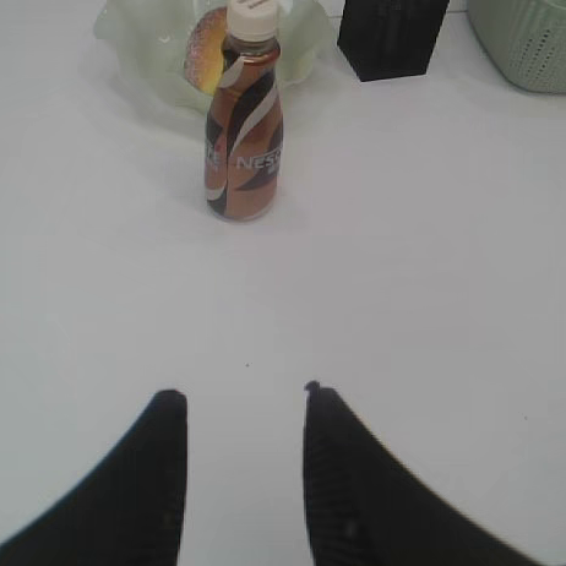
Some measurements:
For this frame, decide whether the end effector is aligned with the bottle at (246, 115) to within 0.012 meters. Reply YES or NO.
NO
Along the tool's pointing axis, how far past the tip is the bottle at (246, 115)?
Still 0.315 meters.
